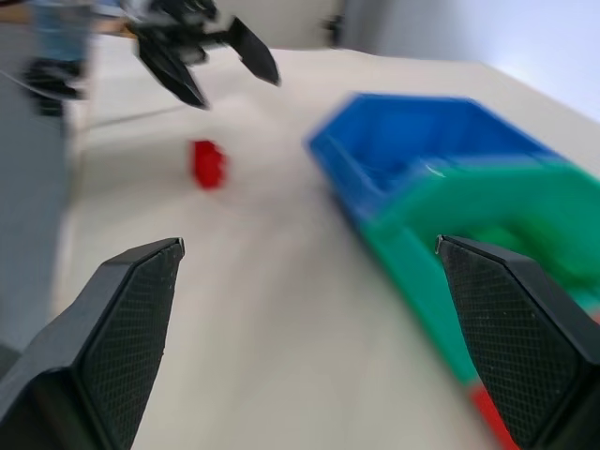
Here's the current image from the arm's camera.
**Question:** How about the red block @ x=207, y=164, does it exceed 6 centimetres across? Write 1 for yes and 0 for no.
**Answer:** 0

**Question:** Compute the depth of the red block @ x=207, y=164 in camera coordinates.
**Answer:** 29.6 centimetres.

